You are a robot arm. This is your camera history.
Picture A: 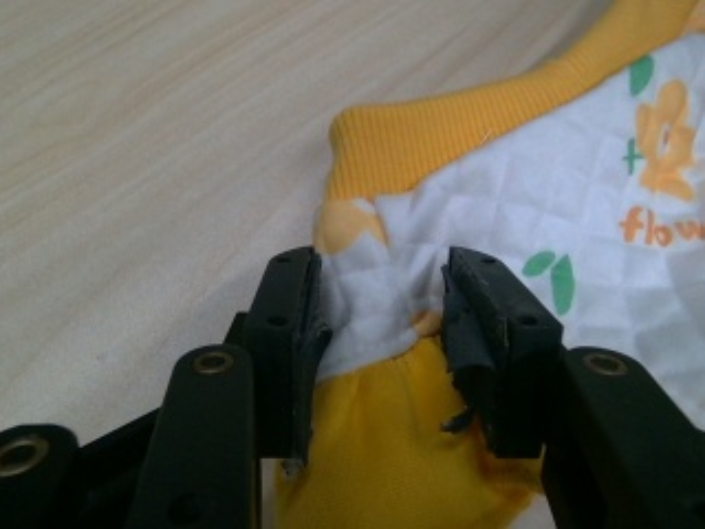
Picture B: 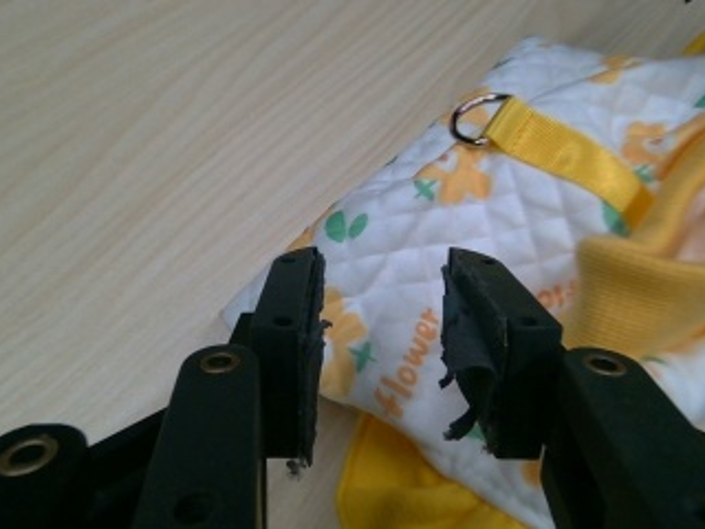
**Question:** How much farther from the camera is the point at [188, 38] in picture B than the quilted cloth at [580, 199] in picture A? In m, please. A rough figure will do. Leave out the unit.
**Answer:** 0.15

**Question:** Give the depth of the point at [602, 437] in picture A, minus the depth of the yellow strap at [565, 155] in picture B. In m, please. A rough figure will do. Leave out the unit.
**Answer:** -0.10

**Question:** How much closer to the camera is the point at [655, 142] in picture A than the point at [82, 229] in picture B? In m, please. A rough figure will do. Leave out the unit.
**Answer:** 0.08

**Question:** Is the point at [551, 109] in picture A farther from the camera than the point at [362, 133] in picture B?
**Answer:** No.

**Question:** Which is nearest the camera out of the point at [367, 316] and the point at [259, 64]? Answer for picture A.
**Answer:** point at [367, 316]

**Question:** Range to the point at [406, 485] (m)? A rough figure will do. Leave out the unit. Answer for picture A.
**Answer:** 0.07

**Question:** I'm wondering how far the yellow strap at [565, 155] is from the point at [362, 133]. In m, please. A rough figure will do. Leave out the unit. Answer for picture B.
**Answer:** 0.09

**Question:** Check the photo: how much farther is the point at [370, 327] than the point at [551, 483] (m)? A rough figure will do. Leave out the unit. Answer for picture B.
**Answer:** 0.06

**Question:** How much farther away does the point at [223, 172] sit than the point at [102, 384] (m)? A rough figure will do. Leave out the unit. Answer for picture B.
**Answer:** 0.04

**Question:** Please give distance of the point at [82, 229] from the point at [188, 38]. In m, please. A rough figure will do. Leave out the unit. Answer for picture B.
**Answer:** 0.12

